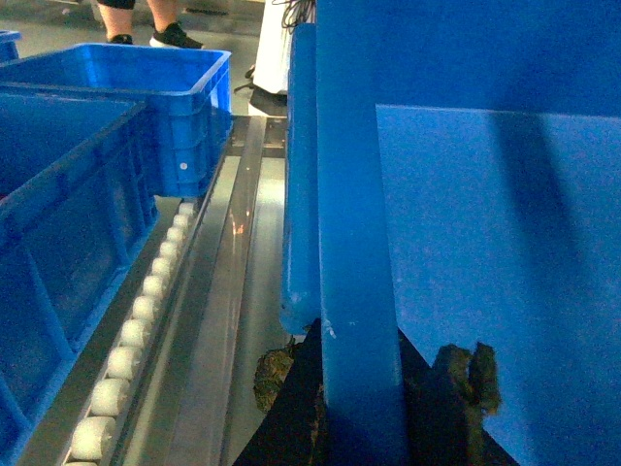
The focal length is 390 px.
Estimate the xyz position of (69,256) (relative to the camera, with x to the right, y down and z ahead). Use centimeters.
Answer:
(-22.2, 1.3, 34.3)

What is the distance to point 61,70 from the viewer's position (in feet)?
2.50

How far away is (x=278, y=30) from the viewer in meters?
1.15

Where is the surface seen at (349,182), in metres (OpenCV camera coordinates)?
(0.006, -0.013, 0.086)

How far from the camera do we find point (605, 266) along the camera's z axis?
262 millimetres

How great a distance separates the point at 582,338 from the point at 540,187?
0.11 metres

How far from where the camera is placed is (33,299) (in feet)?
0.96

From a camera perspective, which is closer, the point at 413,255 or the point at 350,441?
the point at 350,441

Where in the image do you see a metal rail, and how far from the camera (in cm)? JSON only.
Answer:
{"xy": [215, 319], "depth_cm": 37.9}

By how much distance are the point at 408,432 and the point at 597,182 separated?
293 mm

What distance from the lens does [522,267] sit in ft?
0.84

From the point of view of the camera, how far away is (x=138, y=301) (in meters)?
0.43

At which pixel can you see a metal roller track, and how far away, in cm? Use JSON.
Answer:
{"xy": [146, 319], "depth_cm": 41.5}

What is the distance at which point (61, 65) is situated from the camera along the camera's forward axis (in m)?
0.76

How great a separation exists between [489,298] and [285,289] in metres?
0.19

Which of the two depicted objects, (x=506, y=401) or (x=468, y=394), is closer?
(x=468, y=394)

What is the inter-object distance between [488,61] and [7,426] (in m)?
0.42

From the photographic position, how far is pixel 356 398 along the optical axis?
6.6 cm

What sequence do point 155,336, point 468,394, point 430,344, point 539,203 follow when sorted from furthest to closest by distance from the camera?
point 155,336 → point 539,203 → point 430,344 → point 468,394
